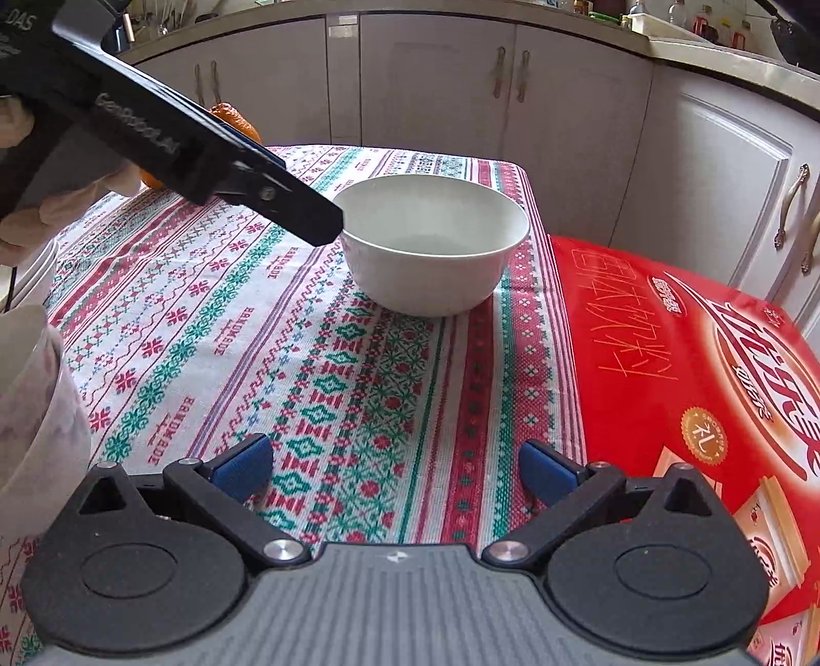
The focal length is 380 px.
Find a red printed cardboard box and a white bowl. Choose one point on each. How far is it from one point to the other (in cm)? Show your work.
Red printed cardboard box: at (693, 371), depth ~ 20.1 cm
White bowl: at (416, 267), depth ~ 16.6 cm
Offset across the image ~ 19.8 cm
Depth offset = 20.1 - 16.6 = 3.5 cm
Total distance = sqrt(offset across the image**2 + depth offset**2) = sqrt(19.8**2 + 3.5**2) = 20.1 cm
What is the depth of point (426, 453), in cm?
15.6
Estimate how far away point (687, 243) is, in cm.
59.7
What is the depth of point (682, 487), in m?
0.069
